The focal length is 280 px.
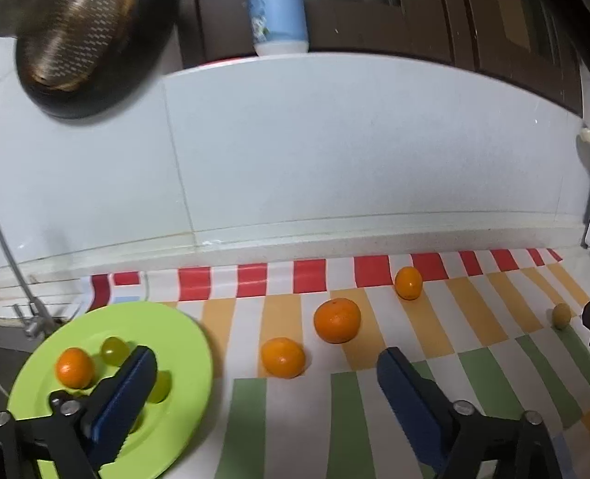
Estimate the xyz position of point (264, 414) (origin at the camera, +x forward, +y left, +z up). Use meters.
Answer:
(0.175, 0.020, -0.125)

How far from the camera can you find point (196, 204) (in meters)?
0.307

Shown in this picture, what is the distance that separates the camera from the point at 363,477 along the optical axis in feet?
0.414

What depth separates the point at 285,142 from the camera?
0.934 ft

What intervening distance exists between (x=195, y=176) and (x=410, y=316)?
0.268m

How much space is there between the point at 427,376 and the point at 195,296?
25.7 centimetres

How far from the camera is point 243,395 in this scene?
190 mm

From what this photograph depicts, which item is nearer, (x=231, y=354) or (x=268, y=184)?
(x=231, y=354)

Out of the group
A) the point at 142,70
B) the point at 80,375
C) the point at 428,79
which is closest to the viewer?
the point at 80,375

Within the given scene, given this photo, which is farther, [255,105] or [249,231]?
[249,231]

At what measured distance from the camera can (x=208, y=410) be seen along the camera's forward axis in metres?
0.177

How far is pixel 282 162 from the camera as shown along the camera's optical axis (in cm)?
29.4

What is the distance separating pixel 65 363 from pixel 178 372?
0.346ft

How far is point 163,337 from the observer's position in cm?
23.3

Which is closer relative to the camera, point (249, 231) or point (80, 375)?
point (80, 375)

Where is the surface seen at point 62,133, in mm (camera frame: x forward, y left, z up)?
(242, 276, 143)

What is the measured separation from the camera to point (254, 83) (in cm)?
25.4

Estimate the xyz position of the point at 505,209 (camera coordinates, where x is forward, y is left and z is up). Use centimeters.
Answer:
(33.6, -31.4, 5.3)

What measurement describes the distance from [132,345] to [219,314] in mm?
98

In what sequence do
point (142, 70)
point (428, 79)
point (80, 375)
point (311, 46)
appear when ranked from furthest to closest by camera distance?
point (311, 46) > point (428, 79) > point (142, 70) > point (80, 375)

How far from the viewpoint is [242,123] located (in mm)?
272

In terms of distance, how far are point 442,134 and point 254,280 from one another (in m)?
0.283

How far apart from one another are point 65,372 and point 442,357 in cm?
32.6
